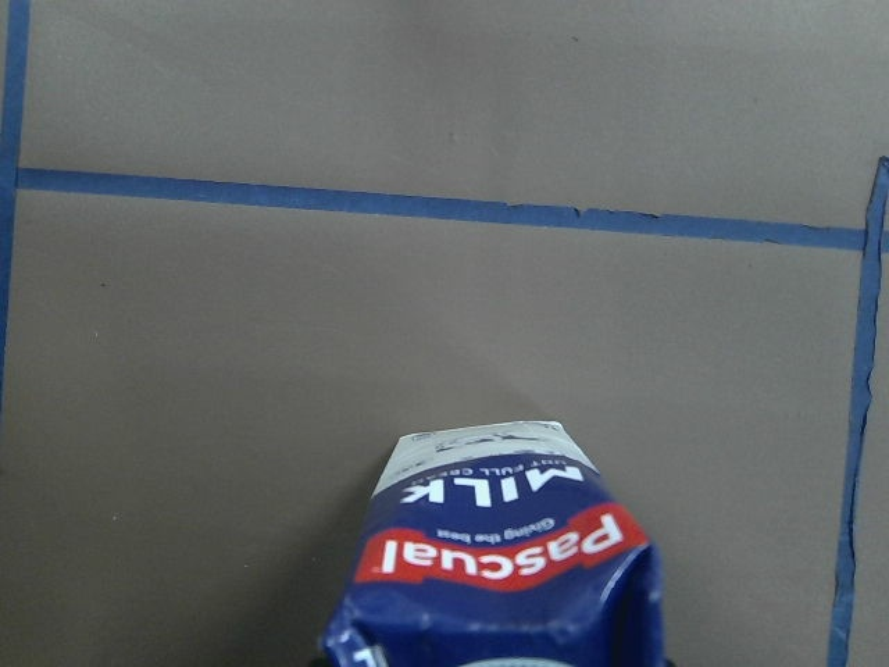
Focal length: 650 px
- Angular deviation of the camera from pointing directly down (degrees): 1°
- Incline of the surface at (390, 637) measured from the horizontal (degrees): 13°
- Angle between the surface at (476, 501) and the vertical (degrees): 12°
